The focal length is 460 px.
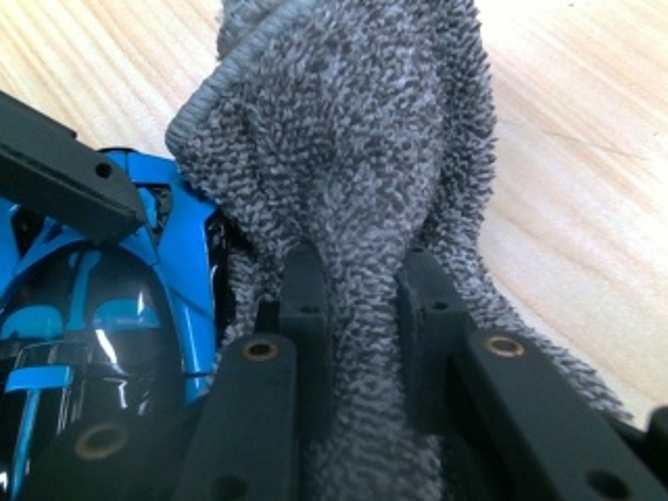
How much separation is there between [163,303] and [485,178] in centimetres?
7.2

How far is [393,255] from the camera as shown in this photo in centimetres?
7.6

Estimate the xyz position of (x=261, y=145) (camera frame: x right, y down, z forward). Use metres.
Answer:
(-0.013, -0.020, 0.084)

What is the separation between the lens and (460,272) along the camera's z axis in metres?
0.09

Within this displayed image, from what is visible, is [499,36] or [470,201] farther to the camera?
[499,36]

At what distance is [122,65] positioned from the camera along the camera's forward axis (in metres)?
0.15

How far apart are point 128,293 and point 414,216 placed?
0.06m

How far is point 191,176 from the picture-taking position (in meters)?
0.09

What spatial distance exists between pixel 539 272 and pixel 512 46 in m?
0.08

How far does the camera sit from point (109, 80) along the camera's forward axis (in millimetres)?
146

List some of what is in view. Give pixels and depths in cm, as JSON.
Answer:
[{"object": "bunched grey terry cloth", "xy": [364, 134], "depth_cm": 7.6}]

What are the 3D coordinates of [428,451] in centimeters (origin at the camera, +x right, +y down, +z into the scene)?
(1.4, 3.0, 6.9)

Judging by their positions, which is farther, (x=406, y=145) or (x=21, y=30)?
(x=21, y=30)

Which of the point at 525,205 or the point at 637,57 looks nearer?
the point at 525,205

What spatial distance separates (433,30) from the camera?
84mm

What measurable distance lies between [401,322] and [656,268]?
3.76 inches

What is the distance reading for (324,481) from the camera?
0.07 meters

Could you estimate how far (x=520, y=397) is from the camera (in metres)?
0.06
